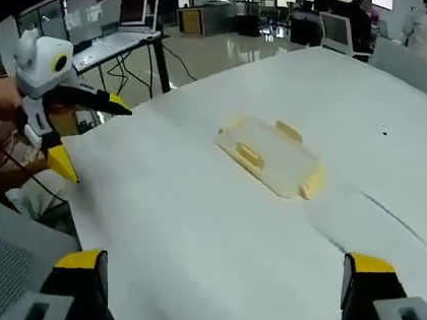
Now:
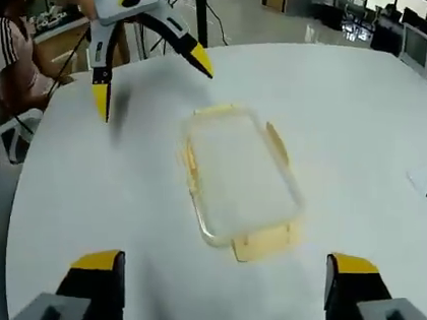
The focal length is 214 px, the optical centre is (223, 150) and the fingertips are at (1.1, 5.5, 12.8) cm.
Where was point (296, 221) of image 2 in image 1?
[321, 168]
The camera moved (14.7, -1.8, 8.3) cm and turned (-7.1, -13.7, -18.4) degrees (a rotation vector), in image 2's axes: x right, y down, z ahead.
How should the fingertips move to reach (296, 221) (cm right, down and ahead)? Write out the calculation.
In image 1: (321, 168)
Lens distortion: too large to triangulate
Depth: about 20.0 cm
Right of the camera: about 7.4 cm
Down from the camera: about 7.2 cm
From the fingertips = (right, down, depth) - fingertips = (7.4, 7.2, 20.0) - (1.1, 5.5, 12.8) = (6.3, 1.7, 7.2) cm
Would closing now pinch that exact spot? no
